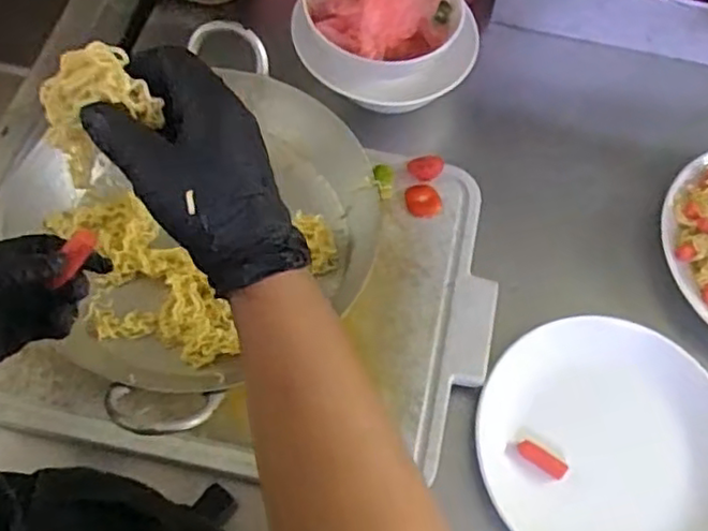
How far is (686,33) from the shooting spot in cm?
79.5

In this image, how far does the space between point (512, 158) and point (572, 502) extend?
0.416 metres

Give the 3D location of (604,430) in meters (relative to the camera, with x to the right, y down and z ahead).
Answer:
(0.226, 0.149, 0.623)

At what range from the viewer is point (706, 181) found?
718mm

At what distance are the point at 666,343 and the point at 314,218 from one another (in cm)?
35.0

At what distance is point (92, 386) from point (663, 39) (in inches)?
28.55

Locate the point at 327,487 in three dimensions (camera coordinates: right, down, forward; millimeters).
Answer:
(-12, 105, 332)

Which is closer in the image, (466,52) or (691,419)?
(691,419)

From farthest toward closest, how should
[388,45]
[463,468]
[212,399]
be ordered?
[388,45], [463,468], [212,399]

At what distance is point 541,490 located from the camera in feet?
1.993

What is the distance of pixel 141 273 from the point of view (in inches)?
26.12

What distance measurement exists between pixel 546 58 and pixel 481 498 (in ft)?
1.763

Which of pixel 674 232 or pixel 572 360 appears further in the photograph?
pixel 674 232

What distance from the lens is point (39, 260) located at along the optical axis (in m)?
0.491

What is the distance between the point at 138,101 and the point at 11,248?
21.0cm

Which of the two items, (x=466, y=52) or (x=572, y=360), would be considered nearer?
(x=572, y=360)

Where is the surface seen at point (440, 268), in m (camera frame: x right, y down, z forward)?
(0.084, 0.003, 0.672)

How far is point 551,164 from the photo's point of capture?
2.778ft

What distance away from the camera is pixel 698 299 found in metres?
0.687

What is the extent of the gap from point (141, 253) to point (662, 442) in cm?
50.3

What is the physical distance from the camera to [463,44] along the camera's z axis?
70.2 cm

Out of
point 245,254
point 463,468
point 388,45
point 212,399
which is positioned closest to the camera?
point 245,254

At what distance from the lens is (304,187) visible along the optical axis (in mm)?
721
